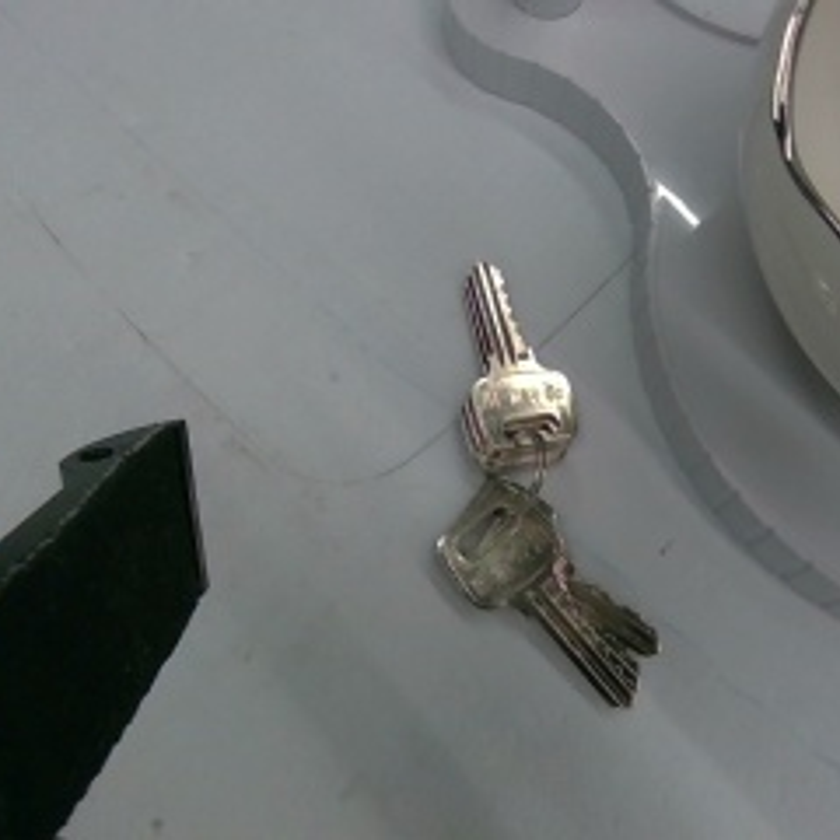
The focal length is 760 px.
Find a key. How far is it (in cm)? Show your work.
Location: (502, 551)
Edge pixels: (463, 516), (638, 655)
Size in the image = sqrt((638 - 463)^2 + (655 - 516)^2) = 223 px
Actual size ≈ 4.8 cm
Depth = focal length * actual size / size in the image = 760 * 4.8 / 223 = 16.4 cm
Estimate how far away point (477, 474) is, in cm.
17.6
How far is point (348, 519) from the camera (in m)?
0.17
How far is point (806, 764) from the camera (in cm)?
15.5
